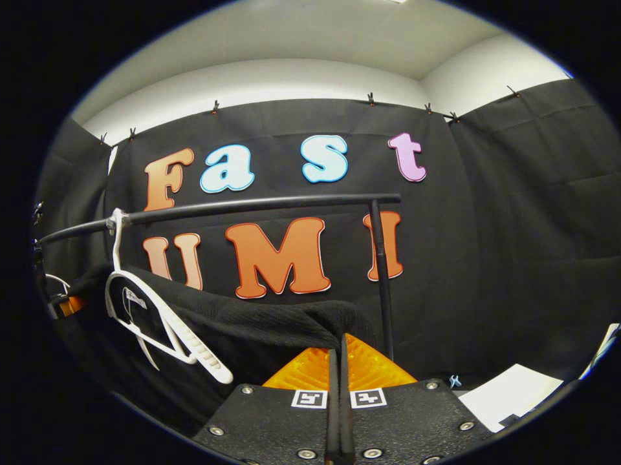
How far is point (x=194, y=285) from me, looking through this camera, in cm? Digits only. 73.5
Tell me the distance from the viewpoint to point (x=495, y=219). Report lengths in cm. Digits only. 74.7
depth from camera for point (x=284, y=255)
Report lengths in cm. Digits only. 76.8
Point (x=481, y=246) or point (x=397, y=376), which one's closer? point (x=397, y=376)
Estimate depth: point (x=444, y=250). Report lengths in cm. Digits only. 83.9
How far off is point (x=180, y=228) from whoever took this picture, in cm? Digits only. 73.9
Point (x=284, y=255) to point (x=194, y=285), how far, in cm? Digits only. 41.8
